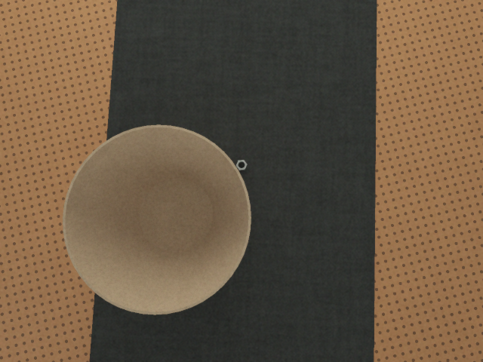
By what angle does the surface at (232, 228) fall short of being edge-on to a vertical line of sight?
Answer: approximately 27°
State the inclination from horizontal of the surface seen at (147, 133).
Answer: approximately 76°
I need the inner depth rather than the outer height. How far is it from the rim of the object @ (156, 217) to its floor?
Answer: approximately 2.7 in
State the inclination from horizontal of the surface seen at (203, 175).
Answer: approximately 58°
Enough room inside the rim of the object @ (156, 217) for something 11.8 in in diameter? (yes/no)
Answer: no
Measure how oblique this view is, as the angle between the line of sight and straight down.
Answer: approximately 5°
